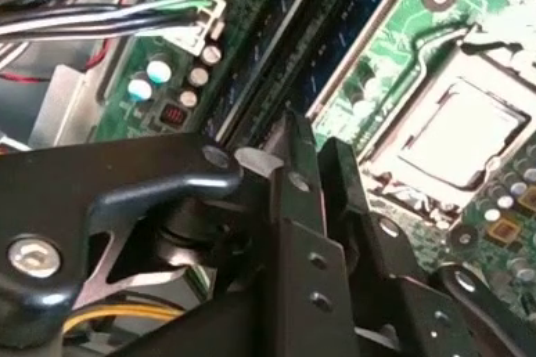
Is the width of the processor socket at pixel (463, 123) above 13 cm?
No.

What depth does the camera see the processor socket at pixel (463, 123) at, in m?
I'd say 0.199 m.

